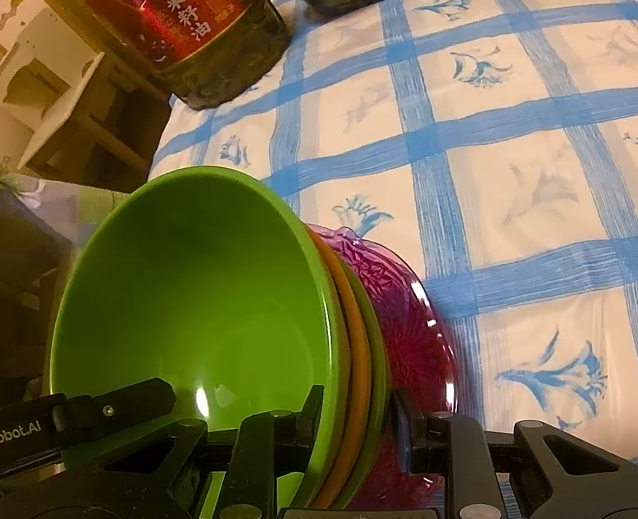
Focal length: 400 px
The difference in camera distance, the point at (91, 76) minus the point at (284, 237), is 105.2 centimetres.
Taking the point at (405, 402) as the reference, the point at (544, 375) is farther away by 7.0 centimetres.
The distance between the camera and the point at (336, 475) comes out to 9.5 centimetres.
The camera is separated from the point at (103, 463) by 6.6 centimetres.
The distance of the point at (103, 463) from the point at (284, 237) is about 9.8 centimetres.
